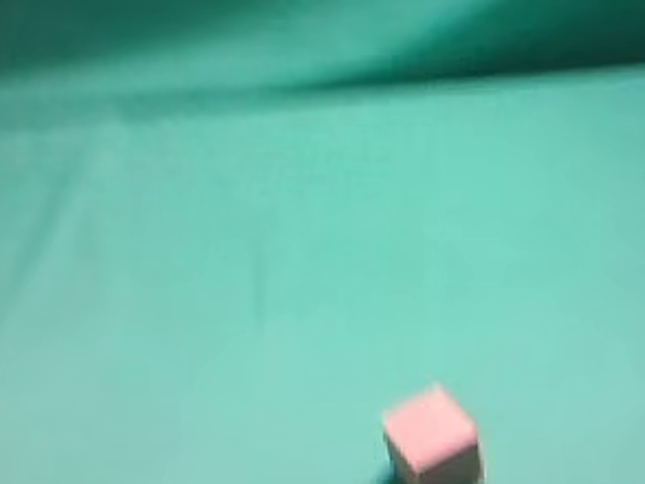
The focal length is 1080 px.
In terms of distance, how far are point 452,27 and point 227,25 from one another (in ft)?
0.475

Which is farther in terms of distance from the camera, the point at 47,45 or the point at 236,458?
the point at 47,45

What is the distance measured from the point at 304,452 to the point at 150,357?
0.107 metres

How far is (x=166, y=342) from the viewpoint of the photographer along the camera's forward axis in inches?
21.27

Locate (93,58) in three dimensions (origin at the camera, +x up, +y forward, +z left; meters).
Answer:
(0.122, 0.734, 0.151)

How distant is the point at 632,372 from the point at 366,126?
10.02 inches

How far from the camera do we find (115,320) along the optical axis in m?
0.562

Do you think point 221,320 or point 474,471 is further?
point 221,320

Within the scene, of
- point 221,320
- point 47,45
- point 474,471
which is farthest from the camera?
point 47,45

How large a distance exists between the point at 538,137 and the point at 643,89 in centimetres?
7.3

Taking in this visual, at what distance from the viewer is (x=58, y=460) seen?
0.494 meters

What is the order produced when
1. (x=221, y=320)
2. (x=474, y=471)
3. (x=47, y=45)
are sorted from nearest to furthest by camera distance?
(x=474, y=471)
(x=221, y=320)
(x=47, y=45)

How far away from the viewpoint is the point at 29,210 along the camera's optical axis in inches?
25.91

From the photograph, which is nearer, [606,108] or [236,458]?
[236,458]

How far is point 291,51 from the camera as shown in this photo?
70.3 centimetres

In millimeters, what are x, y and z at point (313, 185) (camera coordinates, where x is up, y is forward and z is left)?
(32, 618, 5)

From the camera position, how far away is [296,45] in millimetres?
701

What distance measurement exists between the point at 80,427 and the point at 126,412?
0.022 meters

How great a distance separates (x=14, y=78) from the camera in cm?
75.1

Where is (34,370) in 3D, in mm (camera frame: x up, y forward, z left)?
(-64, 545, 142)

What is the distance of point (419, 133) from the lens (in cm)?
63.7

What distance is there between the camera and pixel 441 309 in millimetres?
519

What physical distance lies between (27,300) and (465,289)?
0.236 meters
